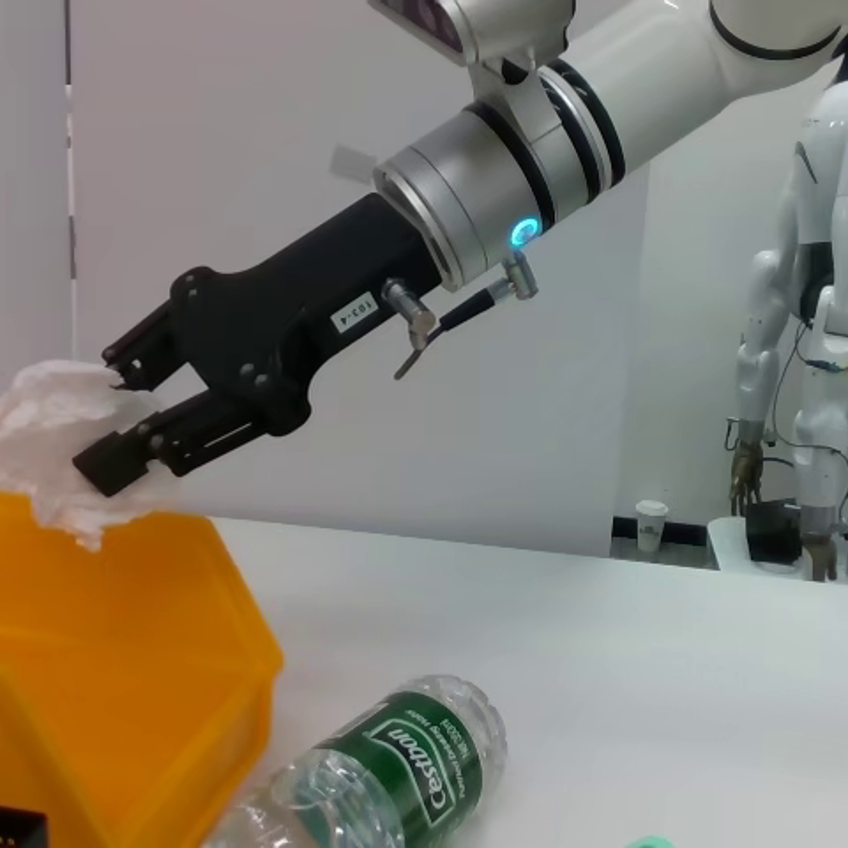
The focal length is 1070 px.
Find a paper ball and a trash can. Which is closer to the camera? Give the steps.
Paper ball: pixel (34, 444), depth ≈ 42.1 cm
Trash can: pixel (115, 663), depth ≈ 46.3 cm
Compare the depths: 42.1 < 46.3
Closer: paper ball
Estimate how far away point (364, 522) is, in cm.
79.7
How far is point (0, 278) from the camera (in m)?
0.68
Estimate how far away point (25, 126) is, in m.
0.70
